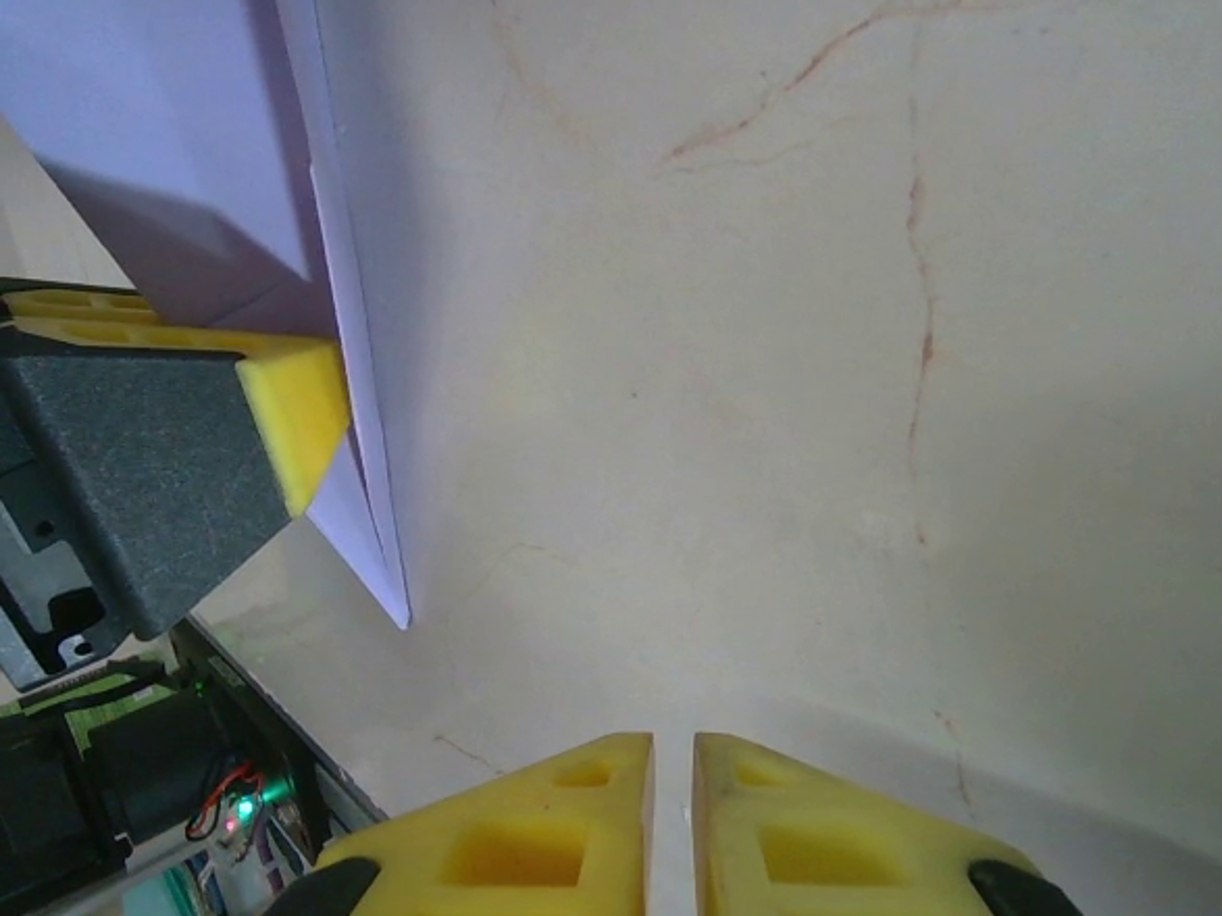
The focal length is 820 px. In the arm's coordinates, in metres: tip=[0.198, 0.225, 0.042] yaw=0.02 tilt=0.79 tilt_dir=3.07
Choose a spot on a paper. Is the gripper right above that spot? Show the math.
Paper: at (169, 103)
Spot straight below the gripper: (839, 654)
Offset right in the image ≈ -0.141 m
Offset up in the image ≈ 0.073 m
Image right, in the arm's axes = (cos(yaw), sin(yaw)) = (cos(0.02), sin(0.02)) = (1.000, 0.020)
Image up, in the arm's axes = (-sin(yaw), cos(yaw)) = (-0.020, 1.000)
Move = offset right * image right + offset up * image up = -0.141 * (1.000, 0.020) + 0.073 * (-0.020, 1.000) = (-0.142, 0.070) m
New position = tip + move = (0.198, 0.225) + (-0.142, 0.070) = (0.056, 0.295) m
Distance to move = sqrt((-0.142)^2 + 0.070^2) = 0.158 m
Lined up (within 0.02 m)? 0.158 >= 0.02, so no
